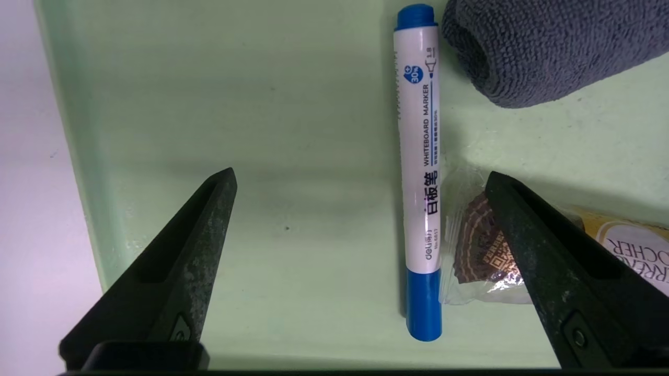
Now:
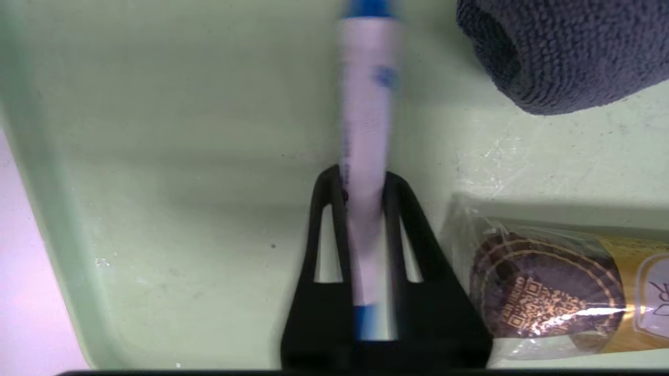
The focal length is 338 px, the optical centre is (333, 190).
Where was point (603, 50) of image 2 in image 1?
[546, 55]
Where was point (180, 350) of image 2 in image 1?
hidden
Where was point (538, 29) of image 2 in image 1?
[499, 39]
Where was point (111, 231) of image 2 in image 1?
[143, 216]
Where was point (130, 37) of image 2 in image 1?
[172, 47]
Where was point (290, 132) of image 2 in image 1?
[304, 126]
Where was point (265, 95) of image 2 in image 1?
[284, 95]
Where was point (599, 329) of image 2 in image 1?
hidden
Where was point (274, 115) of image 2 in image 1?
[291, 112]
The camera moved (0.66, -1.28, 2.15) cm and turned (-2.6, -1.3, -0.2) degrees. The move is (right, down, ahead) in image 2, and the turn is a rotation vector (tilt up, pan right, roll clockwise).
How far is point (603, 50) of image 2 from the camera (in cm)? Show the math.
In image 1: (546, 55)
Lens distortion: small
Without the rotation = (546, 55) rotated by (2.6, 1.3, 0.2) degrees = (562, 35)
Shift in x = 562 − 603 = -41 px
Pixels from centre = 562 − 333 = 229 px
Depth = (focal length × move right − pixels from centre × move ahead) ÷ shift = (338 × 0.66 − 229 × 2.15) ÷ (-41) = (223.08 − 492.35) ÷ (-41) = -269.27 ÷ (-41) = 6.6 cm
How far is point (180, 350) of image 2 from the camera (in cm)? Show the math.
In image 1: hidden, so can't triangulate
Estimated depth ≈ 16.7 cm
